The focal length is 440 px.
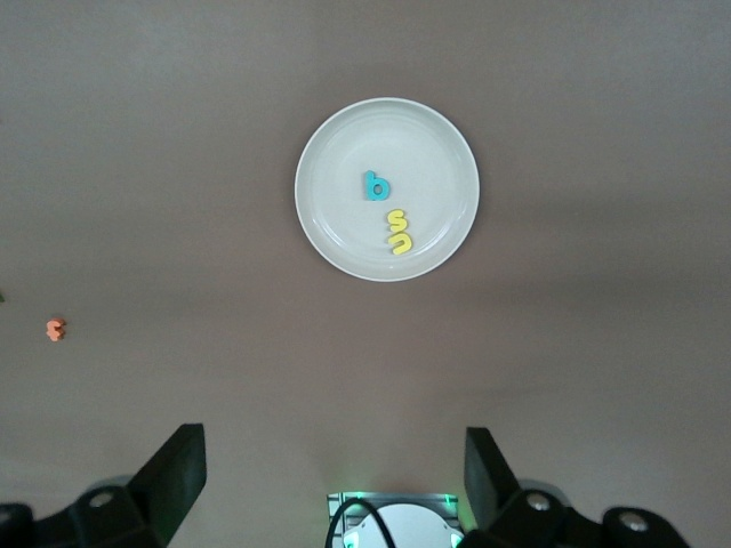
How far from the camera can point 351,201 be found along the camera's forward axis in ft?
1.642

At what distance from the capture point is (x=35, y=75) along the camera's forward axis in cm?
46.9

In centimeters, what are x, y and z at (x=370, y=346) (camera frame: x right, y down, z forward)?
(0.3, 9.1, 57.0)

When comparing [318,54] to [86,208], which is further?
[86,208]

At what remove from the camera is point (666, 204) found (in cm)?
48.7

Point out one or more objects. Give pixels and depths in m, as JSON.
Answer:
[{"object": "beige plate", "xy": [343, 233], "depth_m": 0.514}]

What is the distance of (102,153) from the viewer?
496 millimetres

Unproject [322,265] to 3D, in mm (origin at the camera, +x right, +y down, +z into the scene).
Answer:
(-55, -12, 534)

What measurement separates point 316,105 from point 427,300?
258mm

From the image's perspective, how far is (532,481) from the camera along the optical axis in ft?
2.092

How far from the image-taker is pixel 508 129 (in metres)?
0.468

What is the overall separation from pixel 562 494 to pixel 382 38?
2.146ft

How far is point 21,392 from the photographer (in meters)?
0.625

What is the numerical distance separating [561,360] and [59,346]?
2.184 ft

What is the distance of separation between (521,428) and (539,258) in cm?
24.6

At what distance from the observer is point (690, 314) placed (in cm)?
53.2

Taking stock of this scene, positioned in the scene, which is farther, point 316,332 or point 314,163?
point 316,332

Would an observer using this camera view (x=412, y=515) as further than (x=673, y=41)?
Yes
